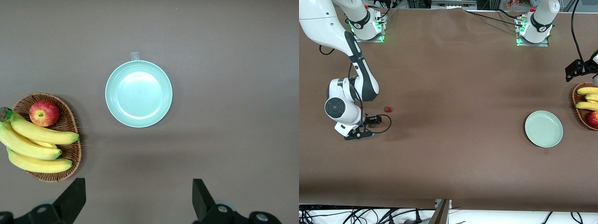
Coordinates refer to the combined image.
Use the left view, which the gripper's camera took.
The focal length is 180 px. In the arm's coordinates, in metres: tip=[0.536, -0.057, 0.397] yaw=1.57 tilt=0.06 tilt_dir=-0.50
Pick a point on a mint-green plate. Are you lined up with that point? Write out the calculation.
Mint-green plate: at (138, 93)
Going straight down, the gripper lands at: (151, 115)
Offset right in the image ≈ -0.037 m
Offset up in the image ≈ 0.069 m
Image right, in the arm's axes = (cos(yaw), sin(yaw)) = (cos(1.57), sin(1.57)) = (0.001, 1.000)
Image up, in the arm's axes = (-sin(yaw), cos(yaw)) = (-1.000, 0.001)
Move = offset right × image right + offset up × image up = -0.037 × (0.001, 1.000) + 0.069 × (-1.000, 0.001) = (-0.069, -0.037) m
Goal = tip + move = (0.536, -0.057) + (-0.069, -0.037) = (0.467, -0.094) m
Length of the move = √((-0.069)² + (-0.037)²) = 0.078 m
Lined up (within 0.02 m)? 0.078 ≥ 0.02, so no
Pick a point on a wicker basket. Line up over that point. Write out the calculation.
Wicker basket: at (72, 129)
Going straight down, the gripper lands at: (151, 115)
Offset right in the image ≈ -0.240 m
Offset up in the image ≈ -0.036 m
Image right, in the arm's axes = (cos(yaw), sin(yaw)) = (cos(1.57), sin(1.57)) = (0.001, 1.000)
Image up, in the arm's axes = (-sin(yaw), cos(yaw)) = (-1.000, 0.001)
Move = offset right × image right + offset up × image up = -0.240 × (0.001, 1.000) + (-0.036) × (-1.000, 0.001) = (0.036, -0.240) m
Goal = tip + move = (0.536, -0.057) + (0.036, -0.240) = (0.572, -0.297) m
Length of the move = √(0.036² + (-0.240)²) = 0.243 m
Already lined up (within 0.02 m)? 0.243 ≥ 0.02, so no
